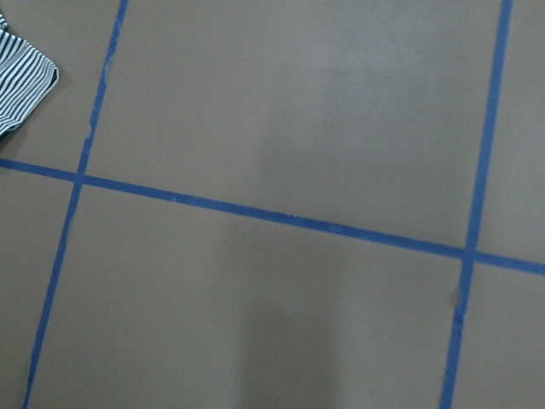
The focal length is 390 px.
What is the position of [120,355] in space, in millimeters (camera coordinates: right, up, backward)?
(-155, -155, -399)

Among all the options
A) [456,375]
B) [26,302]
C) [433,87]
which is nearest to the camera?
[456,375]

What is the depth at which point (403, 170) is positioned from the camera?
14.80 inches

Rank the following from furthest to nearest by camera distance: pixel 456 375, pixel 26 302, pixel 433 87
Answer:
pixel 26 302, pixel 433 87, pixel 456 375

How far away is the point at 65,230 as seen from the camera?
42.3 cm

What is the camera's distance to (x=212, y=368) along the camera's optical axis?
38.4 cm

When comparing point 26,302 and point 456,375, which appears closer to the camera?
point 456,375

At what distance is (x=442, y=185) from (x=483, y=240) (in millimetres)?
61

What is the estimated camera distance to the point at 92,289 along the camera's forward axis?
0.411 meters

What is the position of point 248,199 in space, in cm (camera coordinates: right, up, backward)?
(-2.5, 0.3, -39.6)

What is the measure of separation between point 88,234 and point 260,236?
7.28 inches

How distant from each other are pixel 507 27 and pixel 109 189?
1.413 ft

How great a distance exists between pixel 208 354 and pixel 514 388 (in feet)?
0.913

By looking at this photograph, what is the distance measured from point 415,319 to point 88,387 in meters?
0.332

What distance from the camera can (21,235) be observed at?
43.0cm

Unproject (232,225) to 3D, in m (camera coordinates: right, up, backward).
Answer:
(-0.042, -0.022, -0.396)

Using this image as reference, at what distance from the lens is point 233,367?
38.1 cm

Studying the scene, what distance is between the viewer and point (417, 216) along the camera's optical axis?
1.212ft

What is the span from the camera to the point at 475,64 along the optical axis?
377 millimetres

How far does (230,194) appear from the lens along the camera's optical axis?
0.400 meters

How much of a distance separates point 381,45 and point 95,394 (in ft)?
1.490

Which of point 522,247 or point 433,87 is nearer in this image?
point 522,247
